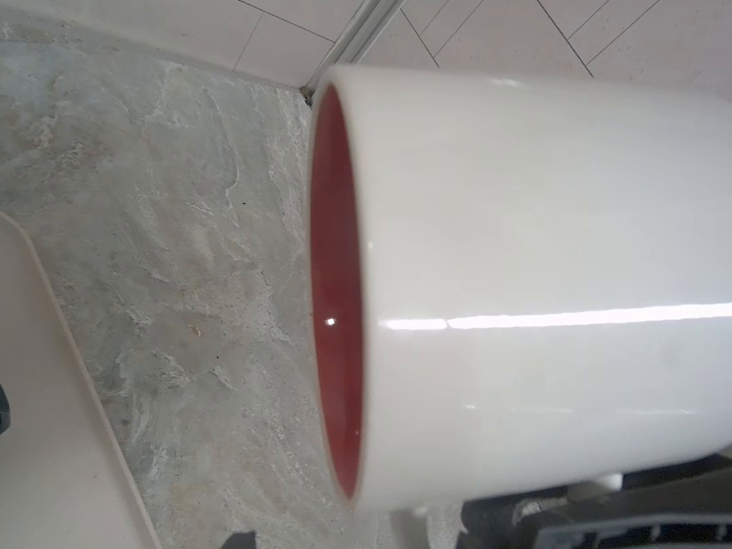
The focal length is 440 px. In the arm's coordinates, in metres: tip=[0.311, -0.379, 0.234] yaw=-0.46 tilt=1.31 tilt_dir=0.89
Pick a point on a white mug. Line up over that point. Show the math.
White mug: pixel (563, 279)
Going straight down, the gripper lands at: (359, 544)
Offset right in the image: about -0.012 m (as if seen from straight overhead; perspective puts the point's pixel right of the landing spot)
Offset up in the image: about 0.018 m
Image right, in the arm's axes = (cos(yaw), sin(yaw)) = (cos(-0.46), sin(-0.46)) = (0.896, -0.444)
Image up, in the arm's axes = (-sin(yaw), cos(yaw)) = (0.444, 0.896)
Move = offset right * image right + offset up * image up = -0.012 * (0.896, -0.444) + 0.018 * (0.444, 0.896) = (-0.003, 0.021) m
Goal = tip + move = (0.311, -0.379) + (-0.003, 0.021) = (0.308, -0.358) m
Distance to move = sqrt((-0.003)^2 + 0.021^2) = 0.021 m
Lined up already (within 0.02 m)? 0.021 >= 0.02, so no
